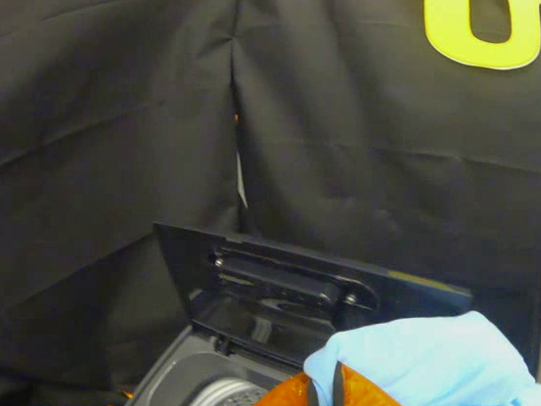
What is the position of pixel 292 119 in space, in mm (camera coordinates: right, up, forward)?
(49, 252, 819)

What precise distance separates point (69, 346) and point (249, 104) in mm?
925

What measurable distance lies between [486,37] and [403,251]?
2.242 feet

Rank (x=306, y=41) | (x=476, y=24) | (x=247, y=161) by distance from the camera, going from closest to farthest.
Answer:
1. (x=476, y=24)
2. (x=306, y=41)
3. (x=247, y=161)

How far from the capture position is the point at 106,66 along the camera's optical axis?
0.617m

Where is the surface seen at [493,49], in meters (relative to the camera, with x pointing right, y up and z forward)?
(0.464, 0.430, 0.513)

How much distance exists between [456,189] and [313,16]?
0.614 metres

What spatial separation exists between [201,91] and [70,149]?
369 millimetres

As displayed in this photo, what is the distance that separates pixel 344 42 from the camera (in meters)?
0.671

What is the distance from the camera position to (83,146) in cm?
64.9

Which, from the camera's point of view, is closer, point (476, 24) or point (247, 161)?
point (476, 24)

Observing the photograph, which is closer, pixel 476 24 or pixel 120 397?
pixel 476 24

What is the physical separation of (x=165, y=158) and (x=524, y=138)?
2.828ft

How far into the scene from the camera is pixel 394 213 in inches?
30.51

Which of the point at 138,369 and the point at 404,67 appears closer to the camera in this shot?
the point at 404,67

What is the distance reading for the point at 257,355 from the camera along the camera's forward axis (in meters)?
0.383

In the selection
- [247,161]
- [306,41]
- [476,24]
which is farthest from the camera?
[247,161]

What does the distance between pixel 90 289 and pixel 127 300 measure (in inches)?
4.75

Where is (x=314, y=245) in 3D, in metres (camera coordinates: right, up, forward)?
(0.125, -0.138, 0.904)

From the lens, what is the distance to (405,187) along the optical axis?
2.430ft

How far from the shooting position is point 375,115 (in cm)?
72.1

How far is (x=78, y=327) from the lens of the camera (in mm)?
708

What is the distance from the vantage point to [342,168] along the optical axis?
0.798 m
